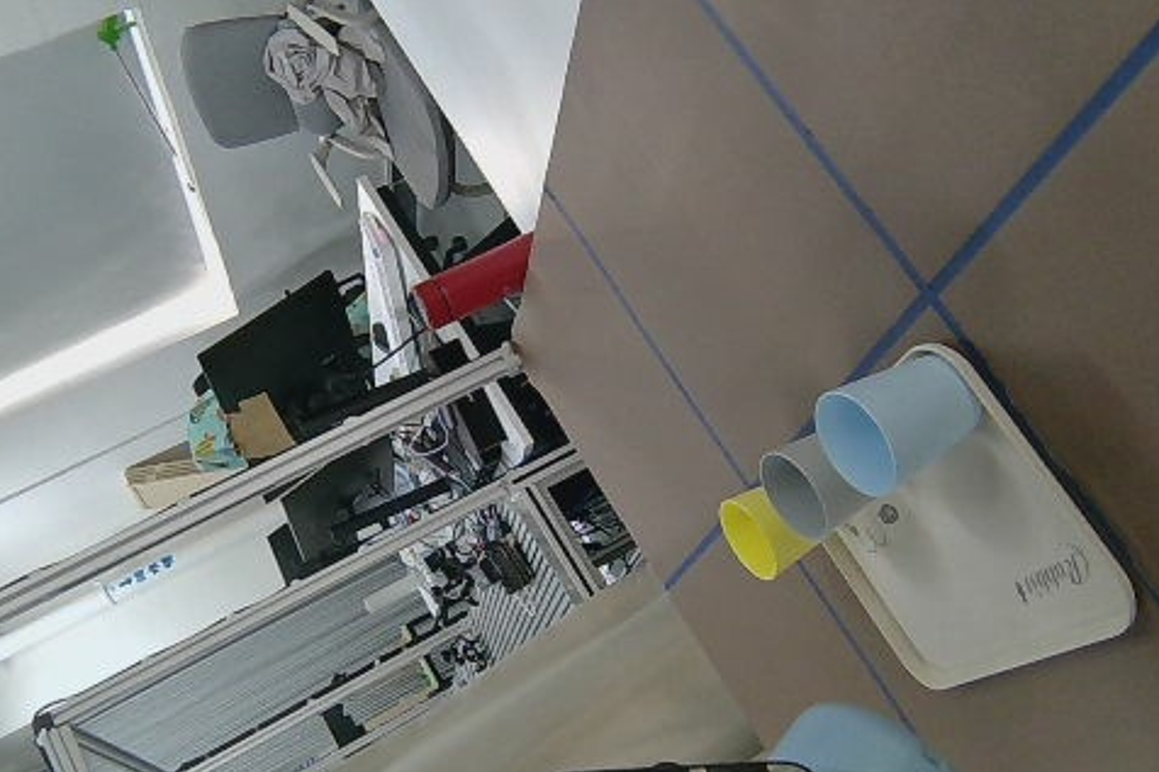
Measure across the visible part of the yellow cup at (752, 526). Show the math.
Real span ~ 8.0 cm
Edges: (727, 500), (790, 565)
Apparent span = sqrt((790 - 727)**2 + (565 - 500)**2) = 91 px
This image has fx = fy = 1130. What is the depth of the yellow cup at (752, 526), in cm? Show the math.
Depth = focal length * real span / apparent span = 1130 * 8.0 / 91 = 99.3 cm
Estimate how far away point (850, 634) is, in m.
1.06
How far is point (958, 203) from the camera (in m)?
0.67
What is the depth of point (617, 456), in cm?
141.7
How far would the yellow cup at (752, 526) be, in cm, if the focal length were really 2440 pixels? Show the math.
Depth = focal length * real span / apparent span = 2440 * 8.0 / 91 = 214.5 cm
